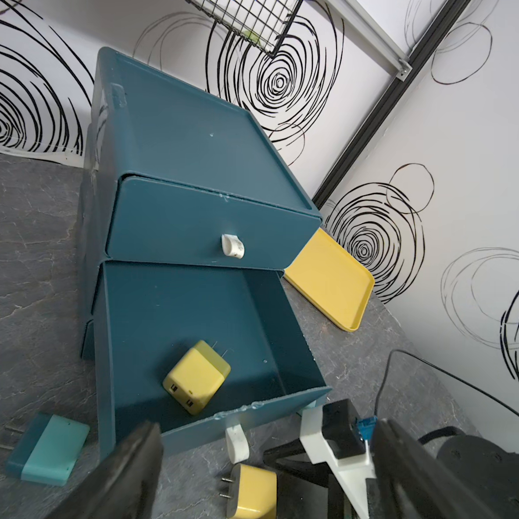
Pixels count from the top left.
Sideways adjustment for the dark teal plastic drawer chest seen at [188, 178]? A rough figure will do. 2 in to the left.
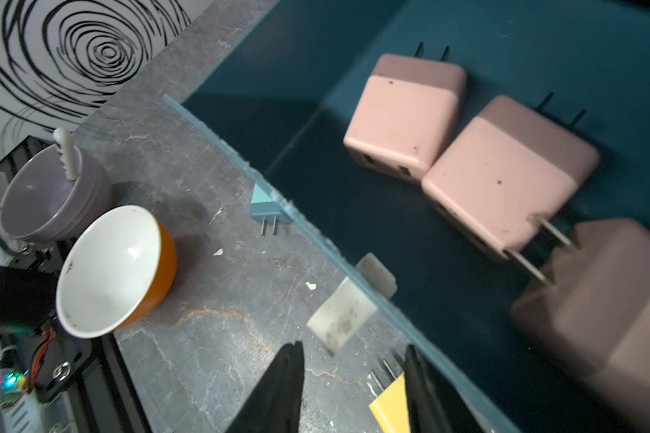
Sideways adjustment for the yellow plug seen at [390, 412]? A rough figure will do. 1 in to the right.
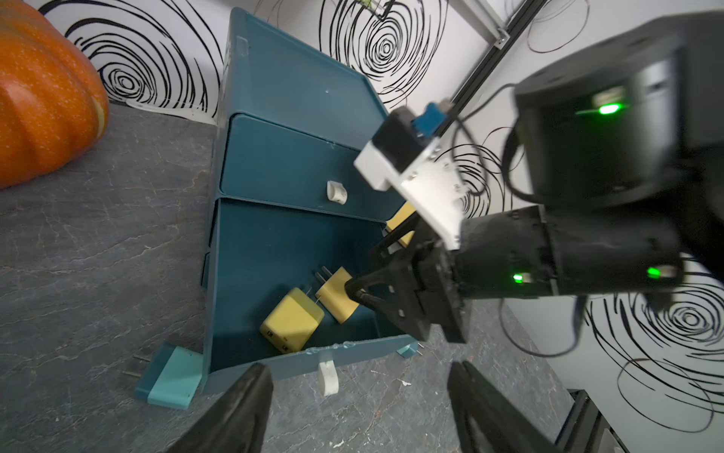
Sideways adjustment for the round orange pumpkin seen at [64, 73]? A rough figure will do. 11 in to the left.
